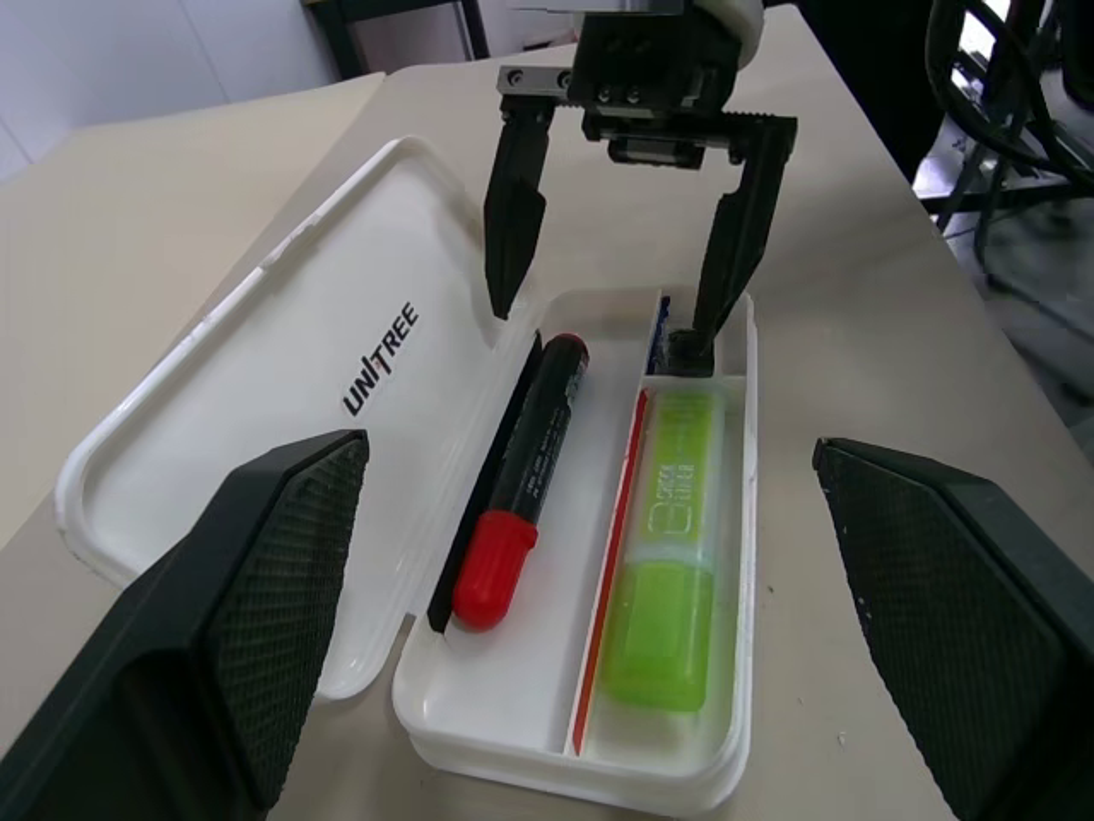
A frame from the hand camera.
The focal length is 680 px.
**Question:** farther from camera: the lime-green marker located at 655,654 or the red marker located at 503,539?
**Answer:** The red marker.

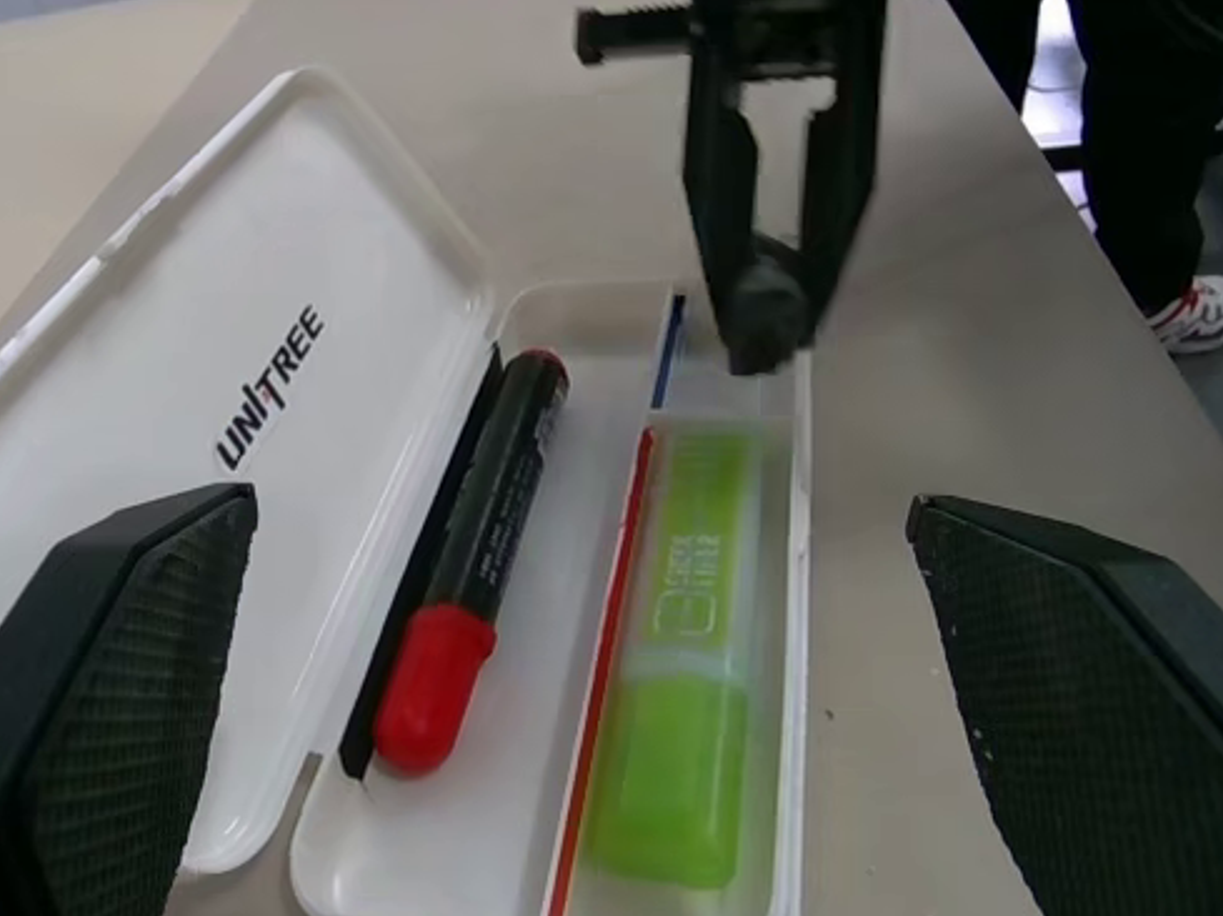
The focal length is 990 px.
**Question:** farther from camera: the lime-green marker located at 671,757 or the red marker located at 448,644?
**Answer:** The red marker.

